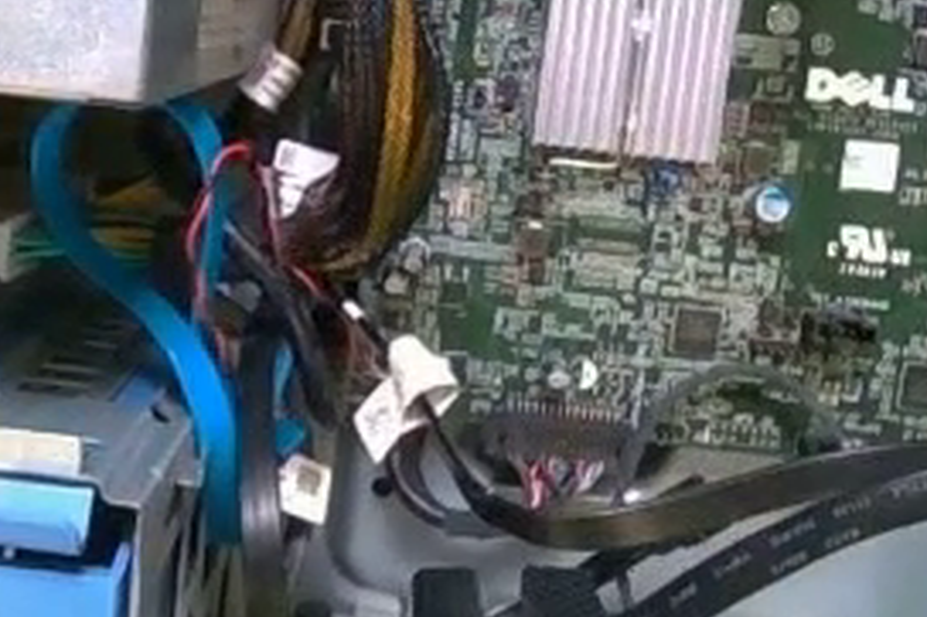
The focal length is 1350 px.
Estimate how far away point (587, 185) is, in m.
0.325
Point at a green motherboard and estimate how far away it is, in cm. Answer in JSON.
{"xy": [880, 230], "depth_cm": 32.4}
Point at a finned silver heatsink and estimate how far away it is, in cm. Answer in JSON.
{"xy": [639, 49], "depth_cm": 31.2}
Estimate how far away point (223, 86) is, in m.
0.265
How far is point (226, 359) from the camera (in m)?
0.249
